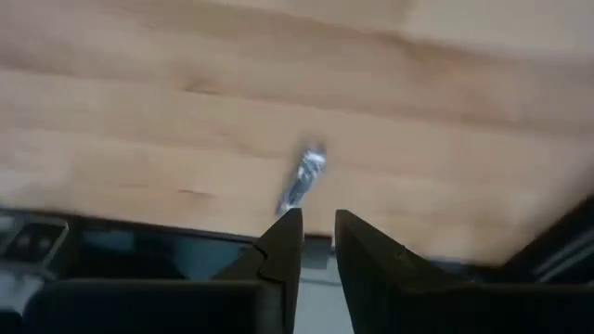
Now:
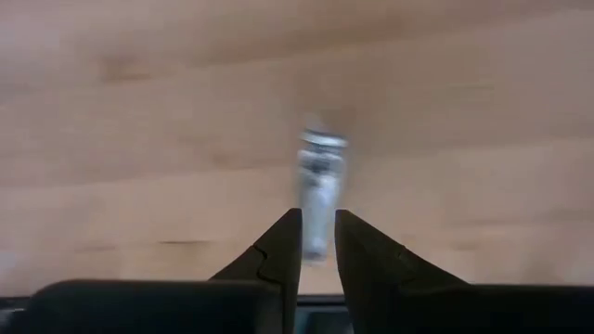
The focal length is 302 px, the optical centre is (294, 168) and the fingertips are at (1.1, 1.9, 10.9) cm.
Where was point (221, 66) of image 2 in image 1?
[264, 100]
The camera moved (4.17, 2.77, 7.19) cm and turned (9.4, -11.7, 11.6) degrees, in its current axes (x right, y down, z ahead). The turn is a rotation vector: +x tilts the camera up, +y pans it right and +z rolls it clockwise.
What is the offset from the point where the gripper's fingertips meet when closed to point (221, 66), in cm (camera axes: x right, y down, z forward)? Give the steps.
Same point in image 1: (264, 100)
Lens distortion: small
Without the rotation = (264, 100) rotated by (-9.4, 11.7, -11.6) degrees = (318, 152)
Disparity in x = 318 - 221 = 97 px
Pixels from centre = 318 - 294 = 24 px
Depth = (focal length * move right - pixels from centre * move ahead) / disparity = (302 * 4.17 - 24 * 7.19) / 97 = (1259.34 - 172.56) / 97 = 1086.78 / 97 = 11.2 cm
Right of the camera = (x - centre x) * depth / focal length = (221 - 294) * 11.2 / 302 = -2.7 cm
Down from the camera = (y - centre y) * depth / focal length = (66 - 168) * 11.2 / 302 = -3.8 cm
From the fingertips = (right, down, depth) - fingertips = (-2.7, -3.8, 11.2) - (1.1, 1.9, 10.9) = (-3.8, -5.7, 0.3) cm
Between the fingers? no
